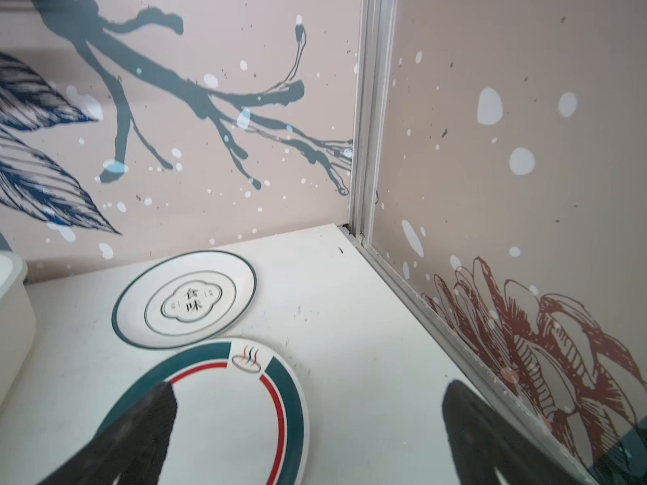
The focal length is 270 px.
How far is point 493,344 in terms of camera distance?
1.121 ft

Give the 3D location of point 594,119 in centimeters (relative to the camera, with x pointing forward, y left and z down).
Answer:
(21.0, -19.8, -8.4)

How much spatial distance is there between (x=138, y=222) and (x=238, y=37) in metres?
0.306

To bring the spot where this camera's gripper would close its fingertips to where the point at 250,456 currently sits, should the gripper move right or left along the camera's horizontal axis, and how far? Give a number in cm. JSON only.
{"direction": "left", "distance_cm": 5.8}

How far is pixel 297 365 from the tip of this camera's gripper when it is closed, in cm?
22.3

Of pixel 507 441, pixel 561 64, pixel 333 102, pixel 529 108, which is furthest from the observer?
pixel 333 102

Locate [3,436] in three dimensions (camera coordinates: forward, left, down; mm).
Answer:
(223, 279, 158)

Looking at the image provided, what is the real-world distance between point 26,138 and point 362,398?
512mm

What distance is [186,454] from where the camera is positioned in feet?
0.752

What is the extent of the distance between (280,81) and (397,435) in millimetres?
450

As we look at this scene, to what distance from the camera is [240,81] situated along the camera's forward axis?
1.307 ft

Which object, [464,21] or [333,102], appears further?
[333,102]

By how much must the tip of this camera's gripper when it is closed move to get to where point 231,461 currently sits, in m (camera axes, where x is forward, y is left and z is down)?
(0.132, 0.074, 0.123)

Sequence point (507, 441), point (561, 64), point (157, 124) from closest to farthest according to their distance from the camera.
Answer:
1. point (507, 441)
2. point (561, 64)
3. point (157, 124)

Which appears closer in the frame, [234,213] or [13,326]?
[13,326]

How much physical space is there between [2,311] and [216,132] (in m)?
0.314

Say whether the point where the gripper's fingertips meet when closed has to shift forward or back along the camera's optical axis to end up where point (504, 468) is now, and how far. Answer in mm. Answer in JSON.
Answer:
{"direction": "back", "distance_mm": 25}

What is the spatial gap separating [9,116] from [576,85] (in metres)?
0.597

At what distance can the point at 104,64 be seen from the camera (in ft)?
1.092

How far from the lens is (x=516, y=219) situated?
280mm

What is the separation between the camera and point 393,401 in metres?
0.275

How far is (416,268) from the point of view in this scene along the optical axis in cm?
45.4

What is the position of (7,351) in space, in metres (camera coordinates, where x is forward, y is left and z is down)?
(0.245, 0.303, 0.097)

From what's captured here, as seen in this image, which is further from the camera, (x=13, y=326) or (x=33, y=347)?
(x=33, y=347)

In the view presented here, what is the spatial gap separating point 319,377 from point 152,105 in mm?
404

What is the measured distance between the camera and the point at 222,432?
0.804 ft

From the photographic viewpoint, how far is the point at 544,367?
11.35 inches
